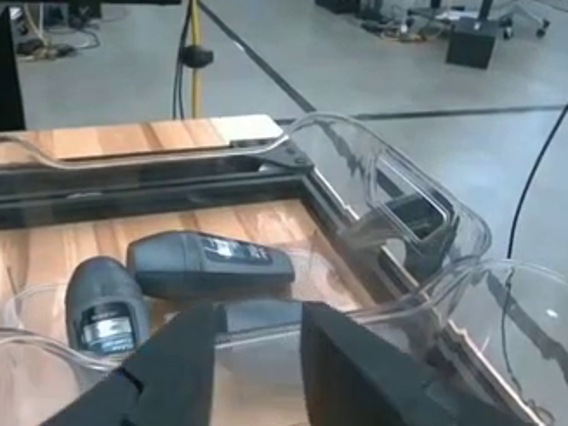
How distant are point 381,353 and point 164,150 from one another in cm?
43.8

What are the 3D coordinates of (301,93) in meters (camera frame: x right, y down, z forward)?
(0.088, -0.691, 3.304)

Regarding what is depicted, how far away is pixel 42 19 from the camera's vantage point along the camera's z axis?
3756 millimetres

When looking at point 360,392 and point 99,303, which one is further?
point 99,303

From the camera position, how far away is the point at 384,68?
3.818m

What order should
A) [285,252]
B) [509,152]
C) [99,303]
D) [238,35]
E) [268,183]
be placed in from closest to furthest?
[99,303]
[285,252]
[268,183]
[509,152]
[238,35]

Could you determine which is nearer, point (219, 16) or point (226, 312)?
point (226, 312)

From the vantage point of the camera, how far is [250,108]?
303.3 centimetres

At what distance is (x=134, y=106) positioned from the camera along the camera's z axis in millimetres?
2841

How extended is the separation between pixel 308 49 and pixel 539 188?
2056 millimetres

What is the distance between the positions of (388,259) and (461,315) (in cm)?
6.7

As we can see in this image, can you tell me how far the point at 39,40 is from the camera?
11.469ft

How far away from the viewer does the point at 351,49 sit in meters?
4.154

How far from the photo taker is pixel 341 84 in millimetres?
3480

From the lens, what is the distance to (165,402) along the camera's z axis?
0.208ft

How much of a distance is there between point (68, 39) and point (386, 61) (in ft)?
7.162

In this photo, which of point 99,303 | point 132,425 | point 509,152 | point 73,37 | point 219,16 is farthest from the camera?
point 219,16

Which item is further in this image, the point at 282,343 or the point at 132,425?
the point at 282,343

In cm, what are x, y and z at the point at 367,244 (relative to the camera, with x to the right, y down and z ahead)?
(5.7, 2.2, 40.8)

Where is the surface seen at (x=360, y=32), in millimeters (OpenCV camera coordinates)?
(582, -1418, 4550)

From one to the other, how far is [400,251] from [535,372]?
115 millimetres

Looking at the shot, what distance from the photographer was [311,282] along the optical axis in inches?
15.85

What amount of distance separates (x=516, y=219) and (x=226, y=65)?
207.1cm
